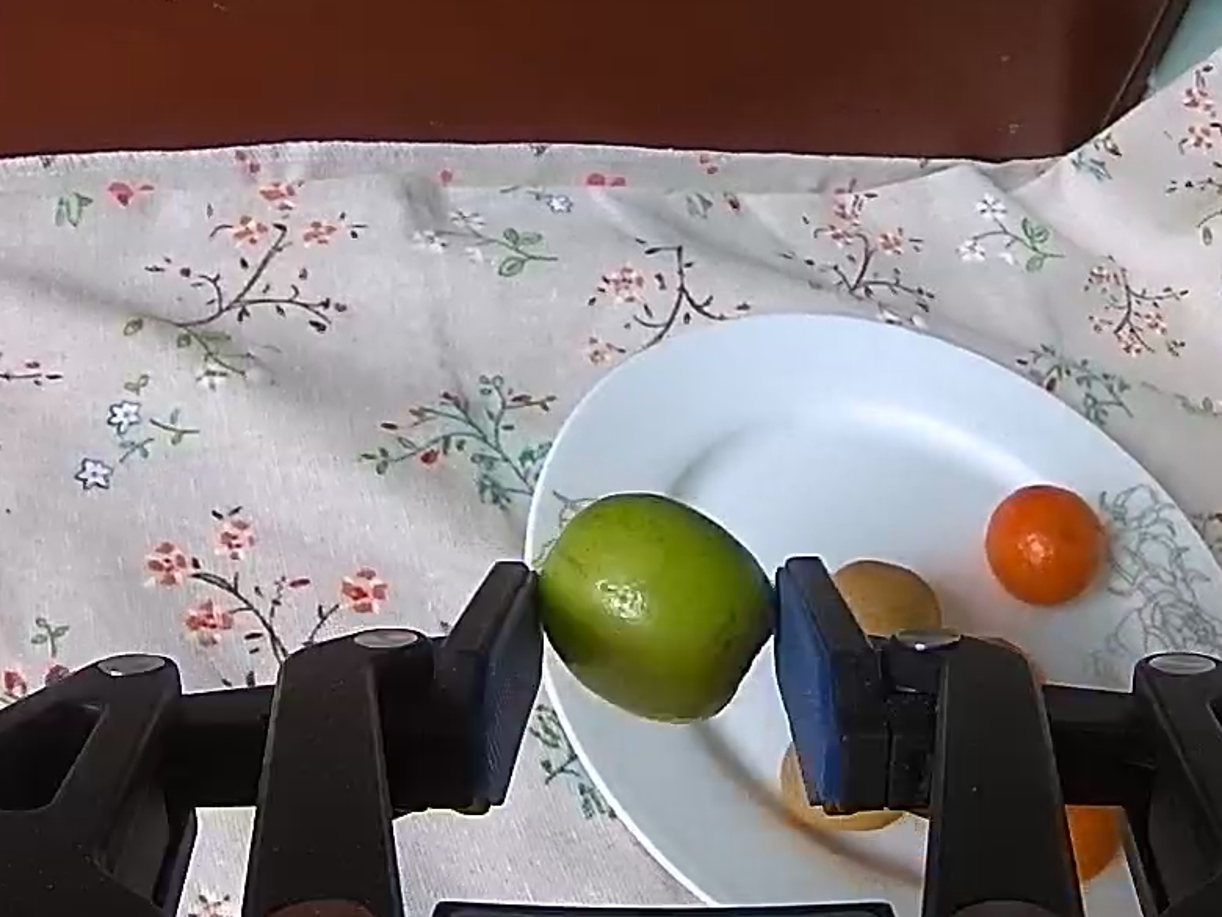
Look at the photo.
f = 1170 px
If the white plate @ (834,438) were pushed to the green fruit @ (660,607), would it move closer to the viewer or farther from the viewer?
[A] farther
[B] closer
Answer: [B]
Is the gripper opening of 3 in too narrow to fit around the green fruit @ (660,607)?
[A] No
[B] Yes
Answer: [A]
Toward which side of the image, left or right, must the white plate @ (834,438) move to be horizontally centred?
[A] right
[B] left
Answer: [B]
